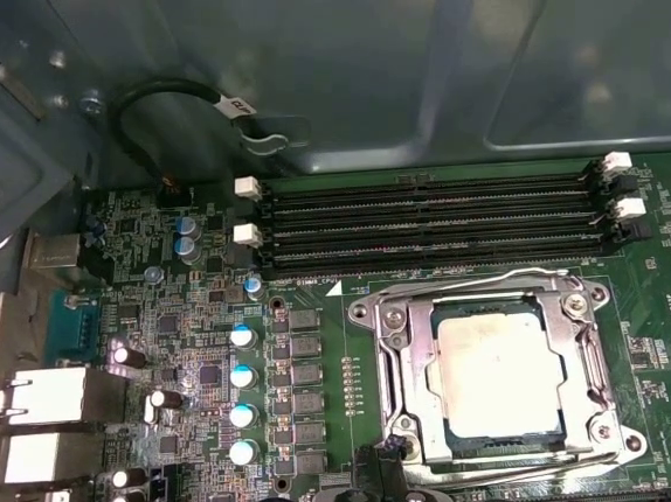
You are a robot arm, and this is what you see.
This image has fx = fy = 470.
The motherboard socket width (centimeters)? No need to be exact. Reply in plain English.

Probably around 8 cm.

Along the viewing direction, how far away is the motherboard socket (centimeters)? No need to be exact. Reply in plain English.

17 cm from the camera.

